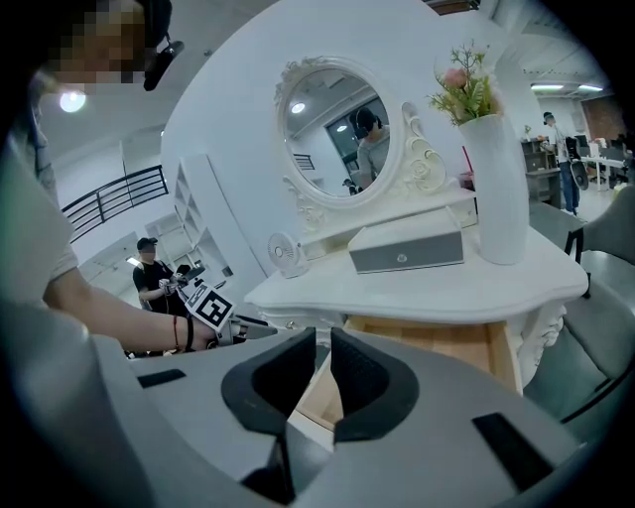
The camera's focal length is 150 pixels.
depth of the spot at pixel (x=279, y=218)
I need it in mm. 880 millimetres
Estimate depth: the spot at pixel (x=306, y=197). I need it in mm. 691 millimetres
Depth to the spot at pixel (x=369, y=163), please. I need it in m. 0.502 metres
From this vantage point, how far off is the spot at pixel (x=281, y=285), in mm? 572 millimetres
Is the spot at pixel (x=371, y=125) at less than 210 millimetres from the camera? no
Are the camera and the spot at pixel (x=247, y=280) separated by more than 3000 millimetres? no
